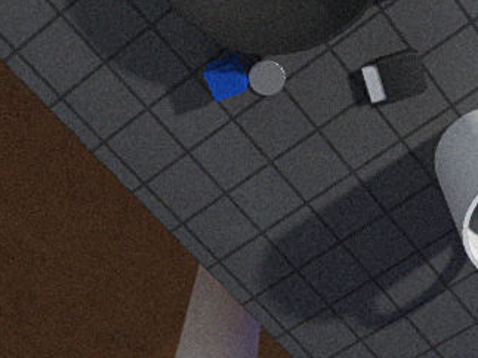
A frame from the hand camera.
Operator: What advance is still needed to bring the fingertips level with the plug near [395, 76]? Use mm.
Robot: Around 323 mm to go.
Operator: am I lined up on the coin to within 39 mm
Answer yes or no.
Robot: No.
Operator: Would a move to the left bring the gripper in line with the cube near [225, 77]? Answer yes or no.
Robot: Yes.
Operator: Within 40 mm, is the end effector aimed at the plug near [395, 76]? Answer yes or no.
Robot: No.
